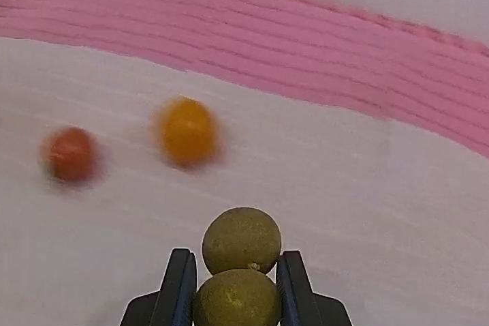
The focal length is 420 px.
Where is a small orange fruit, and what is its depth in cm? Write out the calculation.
Position in the image: (187, 131)
Edges: (180, 98), (195, 168)
Apparent size = sqrt((195 - 180)**2 + (168 - 98)**2) = 72 px
Physical size ~ 4.0 cm
Depth = focal length * physical size / apparent size = 420 * 4.0 / 72 = 23.3 cm
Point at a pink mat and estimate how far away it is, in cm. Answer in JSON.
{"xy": [368, 46], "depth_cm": 33.2}
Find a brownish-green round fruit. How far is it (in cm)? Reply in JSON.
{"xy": [235, 312], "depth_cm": 10.1}
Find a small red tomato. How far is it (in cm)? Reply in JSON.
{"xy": [69, 153], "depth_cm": 21.6}
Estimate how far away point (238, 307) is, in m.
0.102
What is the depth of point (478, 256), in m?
0.205
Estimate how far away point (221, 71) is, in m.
0.302
